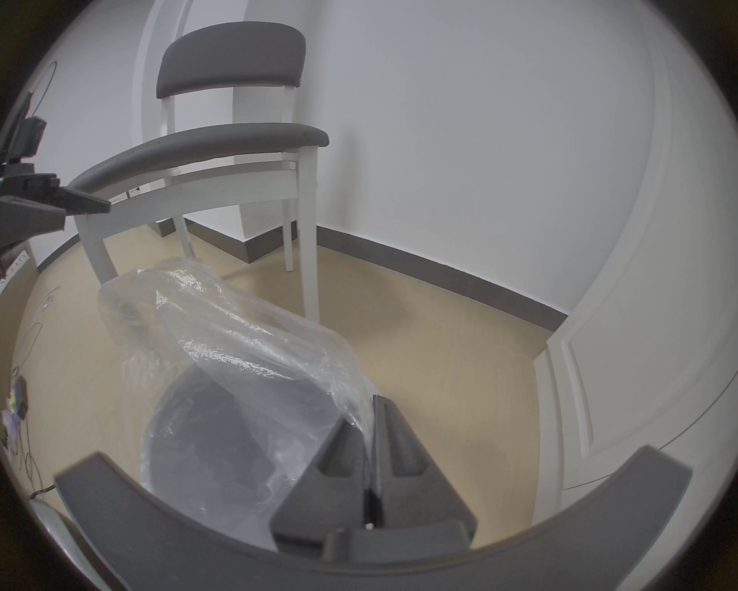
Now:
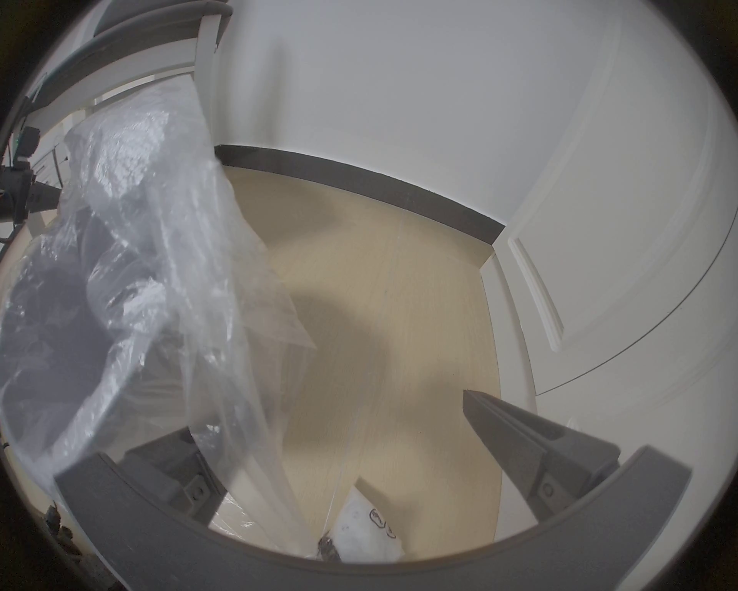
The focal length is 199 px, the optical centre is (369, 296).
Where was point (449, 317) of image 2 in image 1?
[503, 416]
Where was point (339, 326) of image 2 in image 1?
[412, 427]
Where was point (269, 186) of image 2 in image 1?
[343, 269]
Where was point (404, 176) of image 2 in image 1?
[467, 268]
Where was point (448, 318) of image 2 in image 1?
[502, 416]
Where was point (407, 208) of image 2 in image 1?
[468, 295]
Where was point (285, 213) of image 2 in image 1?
[362, 305]
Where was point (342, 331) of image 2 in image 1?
[415, 432]
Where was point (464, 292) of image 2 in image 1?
[518, 388]
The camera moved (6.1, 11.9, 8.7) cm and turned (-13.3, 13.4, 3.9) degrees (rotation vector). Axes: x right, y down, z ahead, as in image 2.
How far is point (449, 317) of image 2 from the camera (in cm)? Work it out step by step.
Same point in image 1: (503, 416)
Lens distortion: too large to triangulate
Estimated depth: about 39.9 cm
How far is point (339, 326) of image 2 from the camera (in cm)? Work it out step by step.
Same point in image 1: (412, 427)
Lens distortion: too large to triangulate
Estimated depth: about 32.4 cm
